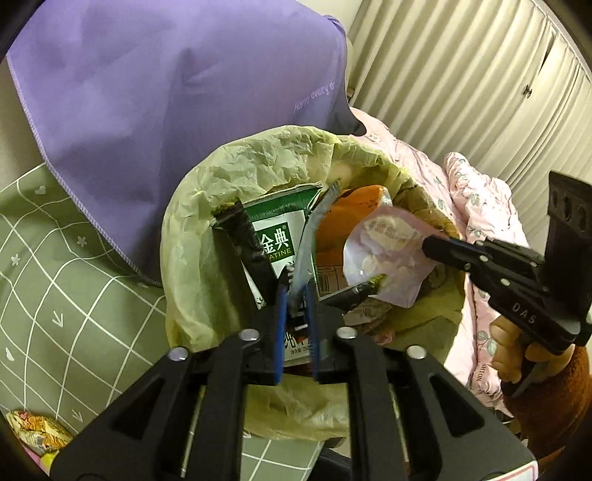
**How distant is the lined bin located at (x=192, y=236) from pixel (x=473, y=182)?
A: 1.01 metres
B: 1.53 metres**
B

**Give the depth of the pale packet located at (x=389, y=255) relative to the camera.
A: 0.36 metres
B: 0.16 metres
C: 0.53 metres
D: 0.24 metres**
B

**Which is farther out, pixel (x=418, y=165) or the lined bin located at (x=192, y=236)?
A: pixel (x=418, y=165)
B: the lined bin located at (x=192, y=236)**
A

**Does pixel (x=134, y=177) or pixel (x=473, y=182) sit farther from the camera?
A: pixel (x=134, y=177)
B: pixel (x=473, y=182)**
B

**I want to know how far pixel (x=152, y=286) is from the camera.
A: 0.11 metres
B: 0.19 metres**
B

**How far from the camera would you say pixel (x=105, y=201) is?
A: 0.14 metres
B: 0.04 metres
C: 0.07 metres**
A

